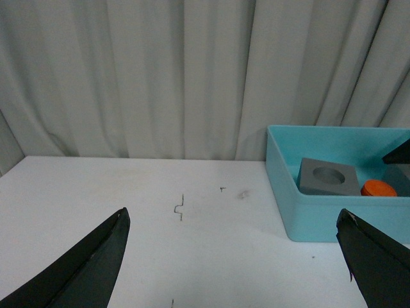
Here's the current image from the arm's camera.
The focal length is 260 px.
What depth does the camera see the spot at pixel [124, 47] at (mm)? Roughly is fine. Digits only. 458
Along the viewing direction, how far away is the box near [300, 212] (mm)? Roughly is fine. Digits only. 371
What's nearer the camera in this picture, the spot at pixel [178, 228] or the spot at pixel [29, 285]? spot at pixel [29, 285]
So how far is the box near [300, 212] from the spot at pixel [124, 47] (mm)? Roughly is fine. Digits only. 407
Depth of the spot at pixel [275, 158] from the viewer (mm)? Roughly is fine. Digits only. 483
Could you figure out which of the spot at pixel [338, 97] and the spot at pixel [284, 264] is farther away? spot at pixel [338, 97]
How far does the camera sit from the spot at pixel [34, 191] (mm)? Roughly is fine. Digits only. 511
